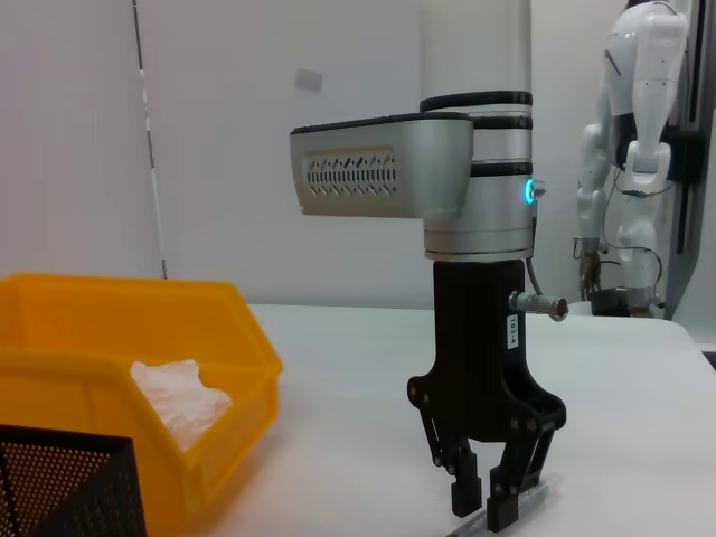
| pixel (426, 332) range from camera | 72 centimeters |
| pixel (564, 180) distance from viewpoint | 242 centimeters |
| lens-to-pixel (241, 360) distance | 49 centimeters |
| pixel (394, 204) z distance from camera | 30 centimeters |
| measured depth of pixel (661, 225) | 189 centimeters |
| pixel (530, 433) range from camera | 34 centimeters |
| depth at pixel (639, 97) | 176 centimeters |
